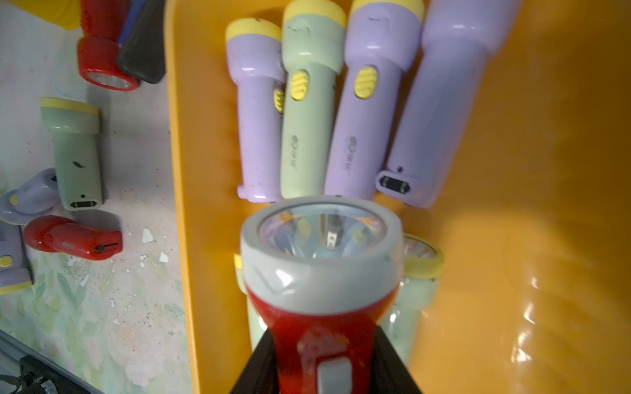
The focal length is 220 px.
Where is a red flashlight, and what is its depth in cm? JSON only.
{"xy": [58, 240], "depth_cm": 27.4}
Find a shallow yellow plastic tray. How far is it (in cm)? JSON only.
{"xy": [526, 322], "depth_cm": 14.6}
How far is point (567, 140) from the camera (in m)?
0.132
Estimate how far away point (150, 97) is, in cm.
26.2
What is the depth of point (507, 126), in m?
0.144
